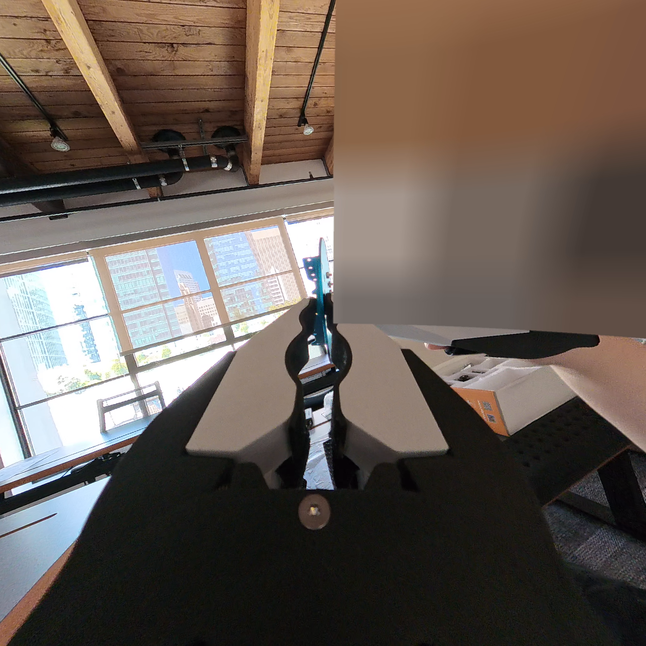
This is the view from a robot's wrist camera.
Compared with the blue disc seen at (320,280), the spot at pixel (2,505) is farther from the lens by 1.19 metres.
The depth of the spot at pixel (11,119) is 2.28 metres.
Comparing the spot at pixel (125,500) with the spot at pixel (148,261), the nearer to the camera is the spot at pixel (125,500).
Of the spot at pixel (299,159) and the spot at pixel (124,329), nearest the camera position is the spot at pixel (124,329).
